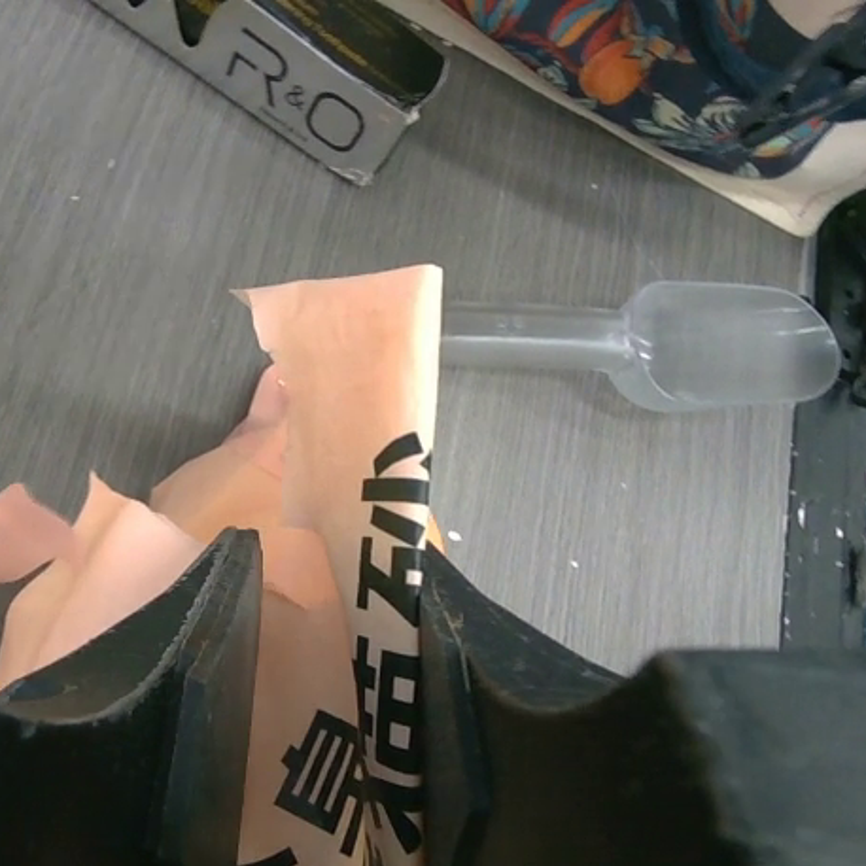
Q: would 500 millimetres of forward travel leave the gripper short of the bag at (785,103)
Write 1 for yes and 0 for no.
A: 0
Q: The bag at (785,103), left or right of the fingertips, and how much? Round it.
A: right: 17 centimetres
